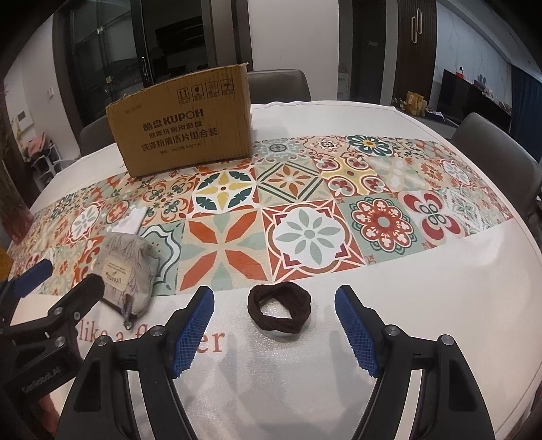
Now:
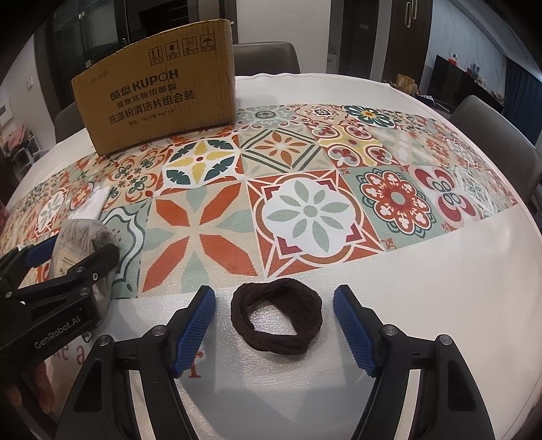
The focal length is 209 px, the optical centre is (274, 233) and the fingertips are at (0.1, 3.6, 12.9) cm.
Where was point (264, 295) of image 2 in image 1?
[271, 293]
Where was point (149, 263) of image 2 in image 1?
[185, 270]
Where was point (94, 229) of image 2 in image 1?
[140, 242]
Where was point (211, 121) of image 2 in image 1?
[232, 154]
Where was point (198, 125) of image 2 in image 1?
[220, 157]
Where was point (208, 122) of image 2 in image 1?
[229, 154]
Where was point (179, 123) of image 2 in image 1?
[204, 154]
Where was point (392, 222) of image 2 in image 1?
[375, 242]
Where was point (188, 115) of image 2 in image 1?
[212, 149]
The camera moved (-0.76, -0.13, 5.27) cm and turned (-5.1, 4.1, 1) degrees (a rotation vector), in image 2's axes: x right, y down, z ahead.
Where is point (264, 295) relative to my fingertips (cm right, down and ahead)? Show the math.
In image 1: (271, 293)
Lens distortion: small
With the camera's turn undone = (271, 293) rotated by (5.1, -4.1, -1) degrees = (257, 274)
Shift in y = 274 - 295 = -21 px
Pixels from centre = 274 - 233 = 41 px
Depth = (focal length * move down - pixels from centre * move ahead) / shift = (209 * (-0.13) - 41 * 5.27) / (-21) = (-27.17 - 216.07) / (-21) = -243.24 / (-21) = 11.6 cm
Right of the camera ~ -0.5 cm
Down from the camera ~ 3.6 cm
From the fingertips = (right, down, depth) - fingertips = (-0.5, 3.6, 11.6) - (0.1, 3.6, 12.9) = (-0.6, 0.0, -1.3) cm
Would the fingertips close on that exact spot? yes
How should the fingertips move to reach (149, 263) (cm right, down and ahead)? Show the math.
In image 1: (185, 270)
Lens distortion: too large to triangulate
Depth by eye ~ 13.5 cm
Right of the camera ~ -9.3 cm
Down from the camera ~ 2.3 cm
From the fingertips = (right, down, depth) - fingertips = (-9.3, 2.3, 13.5) - (0.1, 3.6, 12.9) = (-9.4, -1.3, 0.6) cm
Would the fingertips close on that exact spot? no
